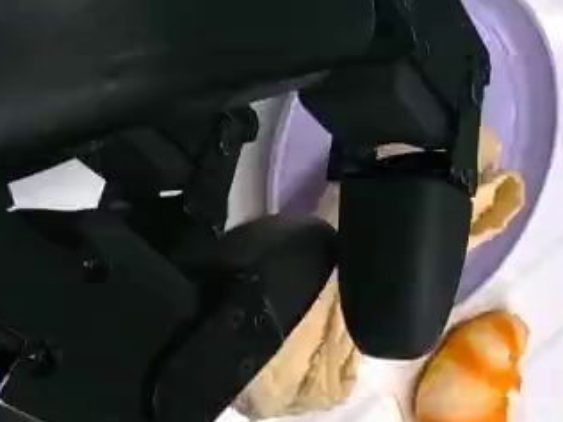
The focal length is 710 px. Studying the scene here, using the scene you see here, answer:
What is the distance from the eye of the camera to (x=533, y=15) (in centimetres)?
36.5

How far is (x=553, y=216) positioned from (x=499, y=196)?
163 mm

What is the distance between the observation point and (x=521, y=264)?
18.80 inches

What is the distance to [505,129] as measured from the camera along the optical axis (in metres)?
0.41

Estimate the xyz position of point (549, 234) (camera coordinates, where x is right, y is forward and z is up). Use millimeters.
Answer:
(193, 486, -17)

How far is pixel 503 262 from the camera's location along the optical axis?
0.42 metres

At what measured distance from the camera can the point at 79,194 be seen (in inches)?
11.71

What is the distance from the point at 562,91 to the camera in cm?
44.1

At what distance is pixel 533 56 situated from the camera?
388 millimetres

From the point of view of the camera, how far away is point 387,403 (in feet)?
1.47

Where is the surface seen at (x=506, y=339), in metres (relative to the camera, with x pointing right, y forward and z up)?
(0.151, 0.455, -0.086)

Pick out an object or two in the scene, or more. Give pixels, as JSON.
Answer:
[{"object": "towel", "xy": [294, 358]}]
